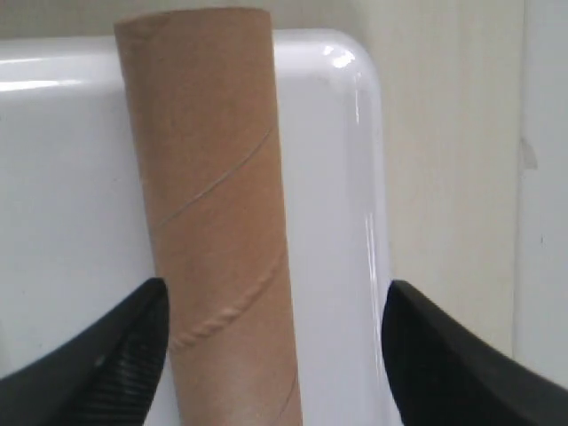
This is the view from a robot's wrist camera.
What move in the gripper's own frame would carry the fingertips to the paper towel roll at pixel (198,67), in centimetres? left 2.2; up 6.3; forward 2.5
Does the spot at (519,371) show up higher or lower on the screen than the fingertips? lower
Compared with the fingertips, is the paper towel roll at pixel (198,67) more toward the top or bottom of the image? top
